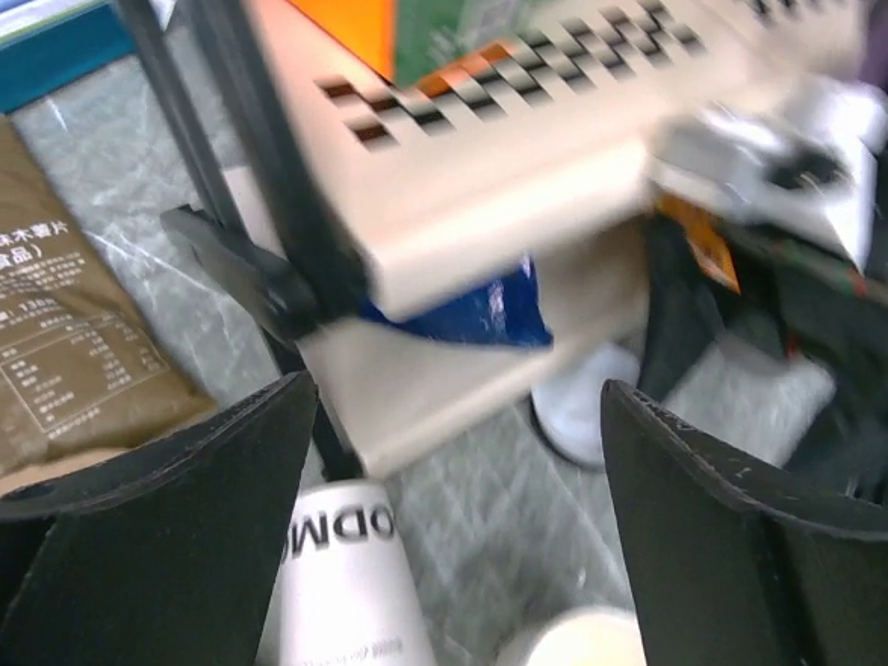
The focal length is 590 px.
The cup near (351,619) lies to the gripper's left.
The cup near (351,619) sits 293 millimeters from the camera.
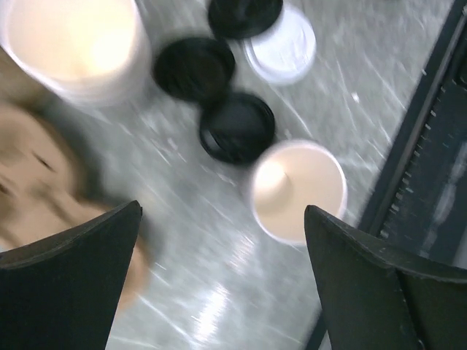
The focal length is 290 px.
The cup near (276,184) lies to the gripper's right.
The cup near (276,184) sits 353 millimeters from the camera.
